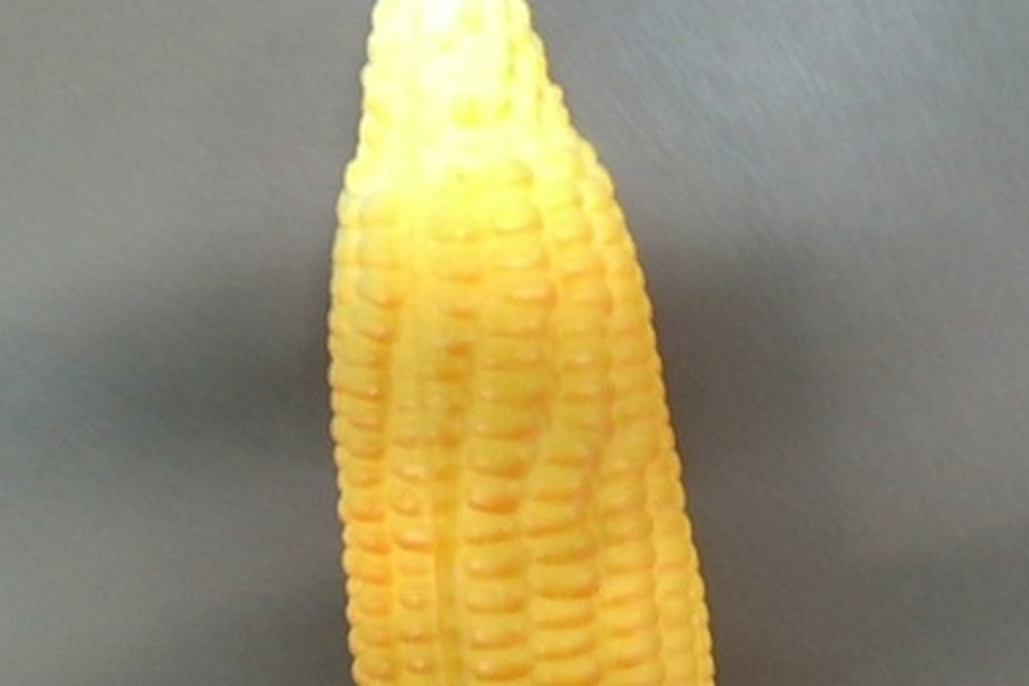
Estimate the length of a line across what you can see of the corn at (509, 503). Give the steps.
Real size ≈ 4.5 cm
Opposite edges: (344, 521), (682, 486)
Size in the image = √((682 − 344)² + (521 − 486)²) = 340 px
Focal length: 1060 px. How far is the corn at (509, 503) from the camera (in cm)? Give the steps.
Depth = focal length × real size / size in the image = 1060 × 4.5 / 340 = 14.0 cm
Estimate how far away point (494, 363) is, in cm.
12.7
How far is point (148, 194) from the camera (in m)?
0.15
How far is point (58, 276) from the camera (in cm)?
15.2
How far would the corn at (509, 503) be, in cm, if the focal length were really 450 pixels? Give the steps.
Depth = focal length × real size / size in the image = 450 × 4.5 / 340 = 6.0 cm
